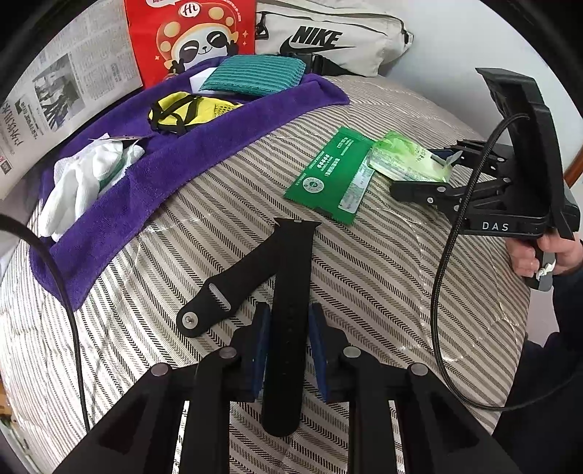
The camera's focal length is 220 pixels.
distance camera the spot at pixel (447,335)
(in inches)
4.7 in

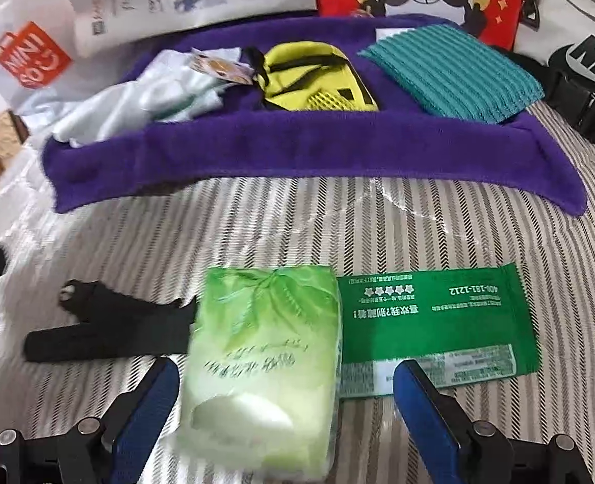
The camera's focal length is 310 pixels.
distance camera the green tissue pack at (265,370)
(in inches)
3.5 in

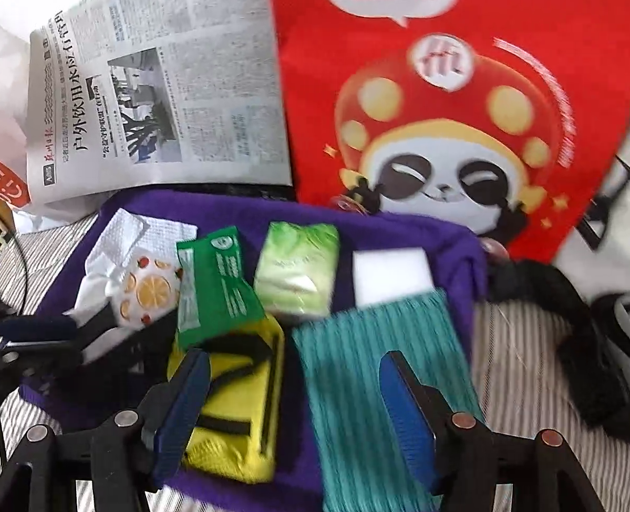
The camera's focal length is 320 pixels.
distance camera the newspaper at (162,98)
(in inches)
8.4 in

